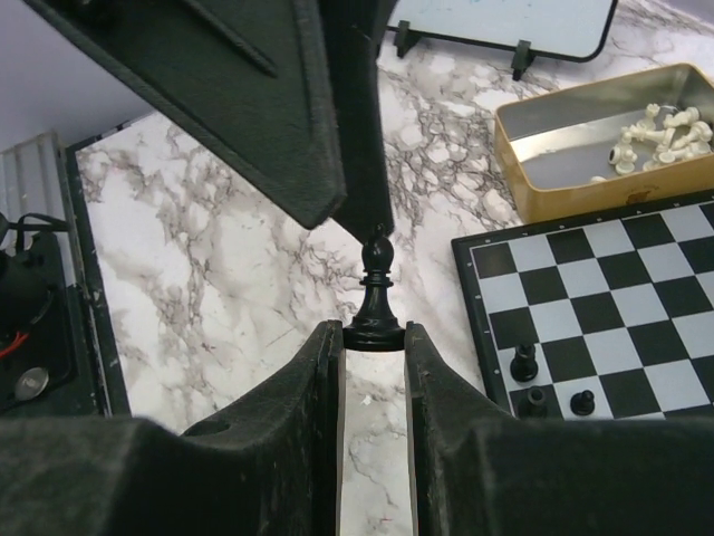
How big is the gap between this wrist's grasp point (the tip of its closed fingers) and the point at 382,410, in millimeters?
233

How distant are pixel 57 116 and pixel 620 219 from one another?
684mm

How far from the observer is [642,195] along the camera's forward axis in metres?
0.390

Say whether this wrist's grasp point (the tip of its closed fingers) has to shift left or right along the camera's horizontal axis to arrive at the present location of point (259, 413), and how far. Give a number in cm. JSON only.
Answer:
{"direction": "left", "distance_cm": 2.2}

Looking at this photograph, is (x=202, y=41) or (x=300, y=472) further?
(x=202, y=41)

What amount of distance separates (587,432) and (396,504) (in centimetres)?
33.1

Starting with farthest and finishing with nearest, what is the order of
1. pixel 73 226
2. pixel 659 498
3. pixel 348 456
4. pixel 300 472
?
pixel 73 226, pixel 348 456, pixel 300 472, pixel 659 498

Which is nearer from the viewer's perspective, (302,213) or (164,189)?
(302,213)

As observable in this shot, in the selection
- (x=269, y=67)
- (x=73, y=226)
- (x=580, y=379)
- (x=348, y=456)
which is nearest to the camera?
(x=269, y=67)

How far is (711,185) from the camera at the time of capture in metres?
0.391

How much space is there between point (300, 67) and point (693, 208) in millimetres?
394

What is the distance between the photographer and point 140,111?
0.693 m

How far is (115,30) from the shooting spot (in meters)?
0.116

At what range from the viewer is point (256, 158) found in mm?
116

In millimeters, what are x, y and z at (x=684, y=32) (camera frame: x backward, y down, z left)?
(-521, -268, -372)

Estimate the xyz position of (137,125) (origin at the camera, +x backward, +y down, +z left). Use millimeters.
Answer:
(-641, -183, 280)

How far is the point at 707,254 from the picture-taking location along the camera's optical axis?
13.94 inches

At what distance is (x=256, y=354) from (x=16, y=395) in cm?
21.4

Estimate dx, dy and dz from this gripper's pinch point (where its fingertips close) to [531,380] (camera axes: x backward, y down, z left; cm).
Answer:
(-18.5, 6.0, -11.8)

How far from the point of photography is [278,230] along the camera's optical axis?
0.488 m

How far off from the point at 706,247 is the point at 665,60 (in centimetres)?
26.4

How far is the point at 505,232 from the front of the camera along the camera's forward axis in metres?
0.407

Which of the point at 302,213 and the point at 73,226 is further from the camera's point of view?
the point at 73,226

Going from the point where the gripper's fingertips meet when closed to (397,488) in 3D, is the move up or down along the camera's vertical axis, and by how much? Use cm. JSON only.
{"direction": "down", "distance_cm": 13.3}

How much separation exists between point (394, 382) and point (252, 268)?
0.181 m

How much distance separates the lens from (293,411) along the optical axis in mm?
81

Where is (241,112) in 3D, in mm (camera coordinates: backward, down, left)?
(-116, -37, 27)
